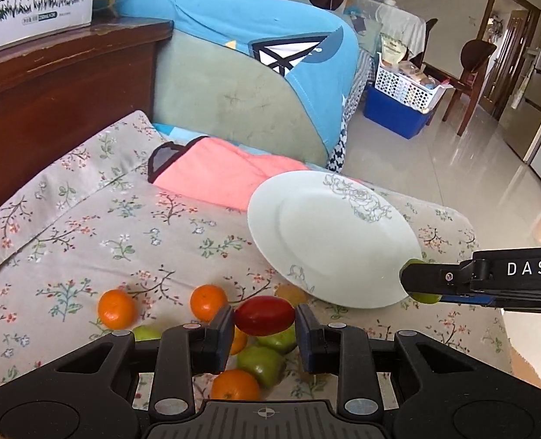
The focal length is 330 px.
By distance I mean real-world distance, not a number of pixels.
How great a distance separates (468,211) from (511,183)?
0.969m

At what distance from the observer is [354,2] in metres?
1.935

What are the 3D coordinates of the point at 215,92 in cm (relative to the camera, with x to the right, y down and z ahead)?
(-8.6, -20.3, 48.5)

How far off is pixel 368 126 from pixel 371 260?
60.36 inches

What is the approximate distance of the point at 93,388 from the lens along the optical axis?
0.194 feet

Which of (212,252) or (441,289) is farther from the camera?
(212,252)

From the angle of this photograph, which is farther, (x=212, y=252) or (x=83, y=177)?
(x=83, y=177)

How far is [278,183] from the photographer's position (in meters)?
0.385

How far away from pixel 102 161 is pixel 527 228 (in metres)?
1.867

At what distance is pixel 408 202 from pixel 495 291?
0.379 metres

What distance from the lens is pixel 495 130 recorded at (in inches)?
120.41

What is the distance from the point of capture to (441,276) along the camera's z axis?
14.5cm

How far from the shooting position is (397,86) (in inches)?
62.49

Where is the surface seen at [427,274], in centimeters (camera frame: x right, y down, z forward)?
(8.2, 2.8, 15.4)

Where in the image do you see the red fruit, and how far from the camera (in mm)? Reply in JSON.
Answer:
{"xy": [265, 315], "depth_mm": 133}

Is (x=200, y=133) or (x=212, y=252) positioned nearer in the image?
(x=212, y=252)

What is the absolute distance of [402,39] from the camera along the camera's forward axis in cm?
199.6

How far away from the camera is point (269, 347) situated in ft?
0.727
